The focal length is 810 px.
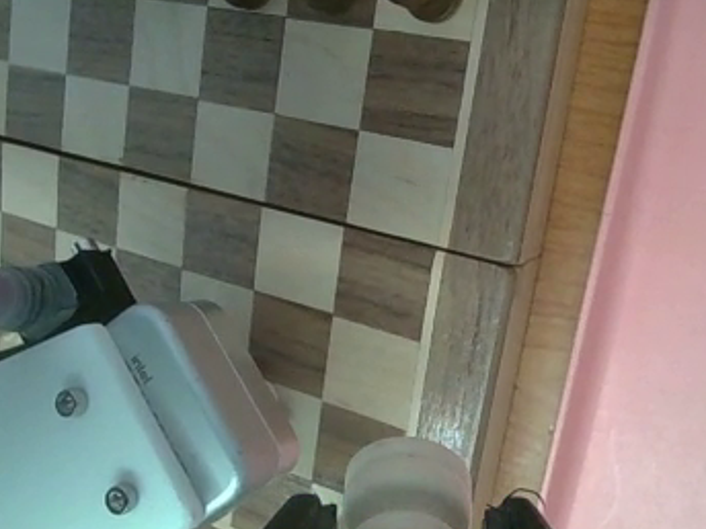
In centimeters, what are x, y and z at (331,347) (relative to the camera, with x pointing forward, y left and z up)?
(25.7, 0.6, -2.6)

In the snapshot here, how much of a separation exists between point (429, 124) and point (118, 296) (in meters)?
0.105

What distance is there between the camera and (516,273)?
0.738 ft

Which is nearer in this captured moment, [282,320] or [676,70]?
[676,70]

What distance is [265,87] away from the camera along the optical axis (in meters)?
0.254

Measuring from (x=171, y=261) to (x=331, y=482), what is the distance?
3.69 inches

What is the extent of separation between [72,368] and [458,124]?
4.86 inches

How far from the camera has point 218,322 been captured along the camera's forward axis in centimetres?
17.0

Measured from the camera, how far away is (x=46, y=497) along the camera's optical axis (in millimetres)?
156

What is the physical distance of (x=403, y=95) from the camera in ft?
0.760

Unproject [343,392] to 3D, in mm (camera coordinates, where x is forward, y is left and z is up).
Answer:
(258, 3, -41)

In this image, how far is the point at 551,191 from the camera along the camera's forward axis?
23.4 cm

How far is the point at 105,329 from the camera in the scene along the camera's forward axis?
0.157 m

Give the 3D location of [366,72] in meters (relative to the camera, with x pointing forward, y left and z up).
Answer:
(0.236, -0.004, 0.056)

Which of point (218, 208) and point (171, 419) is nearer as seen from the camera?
point (171, 419)

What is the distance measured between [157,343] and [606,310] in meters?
0.135

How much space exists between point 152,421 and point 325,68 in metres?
0.130

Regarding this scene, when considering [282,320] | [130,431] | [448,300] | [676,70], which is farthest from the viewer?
[282,320]

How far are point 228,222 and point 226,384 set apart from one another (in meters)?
0.118

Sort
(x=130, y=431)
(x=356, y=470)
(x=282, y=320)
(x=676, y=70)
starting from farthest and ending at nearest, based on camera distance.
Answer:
(x=282, y=320) → (x=676, y=70) → (x=130, y=431) → (x=356, y=470)

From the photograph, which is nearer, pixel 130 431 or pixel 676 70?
pixel 130 431

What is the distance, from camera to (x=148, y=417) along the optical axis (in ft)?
0.496

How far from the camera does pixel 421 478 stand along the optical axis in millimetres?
101
